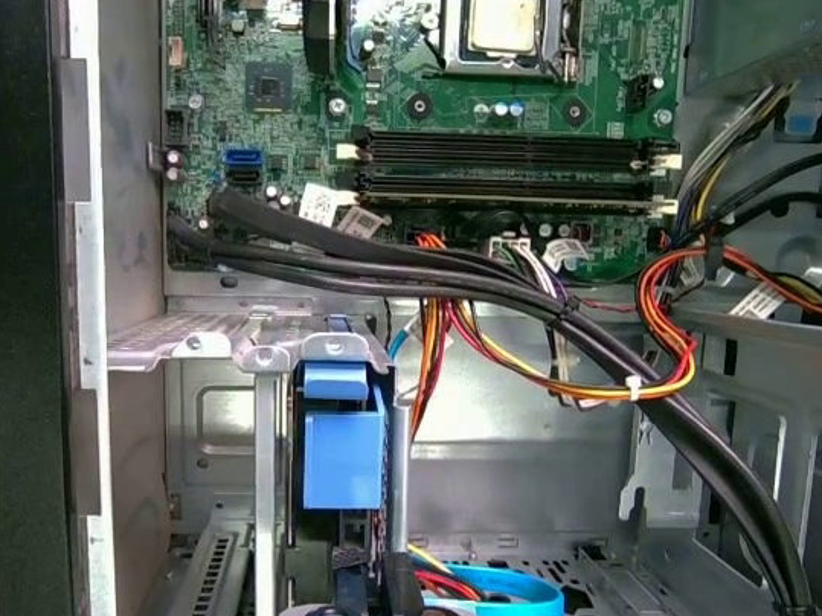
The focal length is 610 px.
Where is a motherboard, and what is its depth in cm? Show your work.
Location: (465, 101)
Edges: (166, 120), (674, 120)
Apparent size = 674 - 166 = 508 px
True size: about 24.1 cm
Depth = focal length * true size / apparent size = 610 * 24.1 / 508 = 28.9 cm
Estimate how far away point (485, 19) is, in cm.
27.6
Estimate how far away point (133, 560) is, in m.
0.241
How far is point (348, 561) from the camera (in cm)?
16.9
